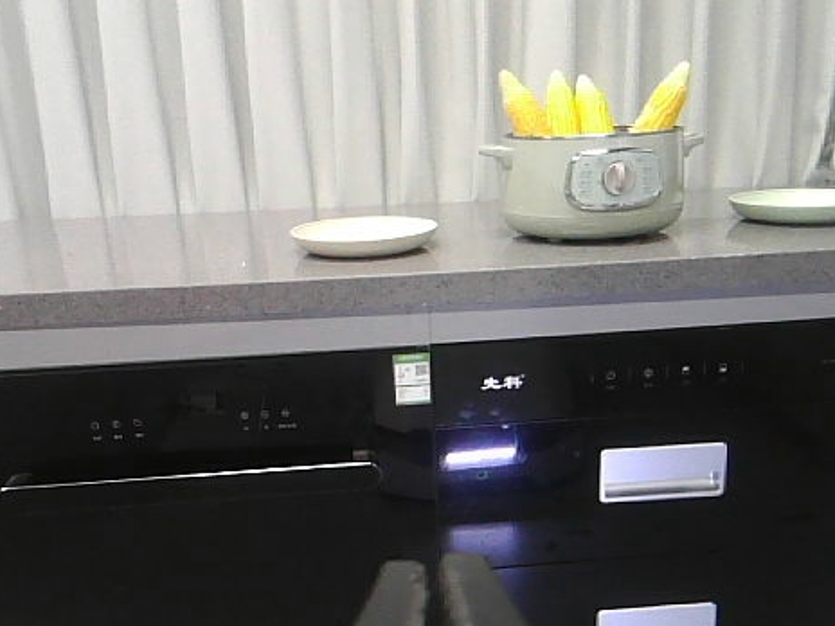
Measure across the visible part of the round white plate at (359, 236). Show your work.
Physical size ≈ 17.6 cm
Opposite edges: (292, 236), (429, 236)
Apparent size = 429 − 292 = 137 px
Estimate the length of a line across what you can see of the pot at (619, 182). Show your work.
Physical size ≈ 22.4 cm
Opposite edges: (505, 190), (683, 179)
Apparent size = √((683 − 505)² + (190 − 179)²) = 178 px
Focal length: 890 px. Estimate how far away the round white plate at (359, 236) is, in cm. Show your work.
Depth = focal length × physical size / apparent size = 890 × 17.6 / 137 = 114.3 cm
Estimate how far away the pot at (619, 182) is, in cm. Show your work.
Depth = focal length × physical size / apparent size = 890 × 22.4 / 178 = 112.0 cm
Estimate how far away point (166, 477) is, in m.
1.071
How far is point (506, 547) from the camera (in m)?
1.165
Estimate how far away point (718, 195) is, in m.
1.543
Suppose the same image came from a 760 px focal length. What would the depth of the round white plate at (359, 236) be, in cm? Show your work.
Depth = focal length × physical size / apparent size = 760 × 17.6 / 137 = 97.6 cm
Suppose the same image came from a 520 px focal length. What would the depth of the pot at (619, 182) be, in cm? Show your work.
Depth = focal length × physical size / apparent size = 520 × 22.4 / 178 = 65.4 cm
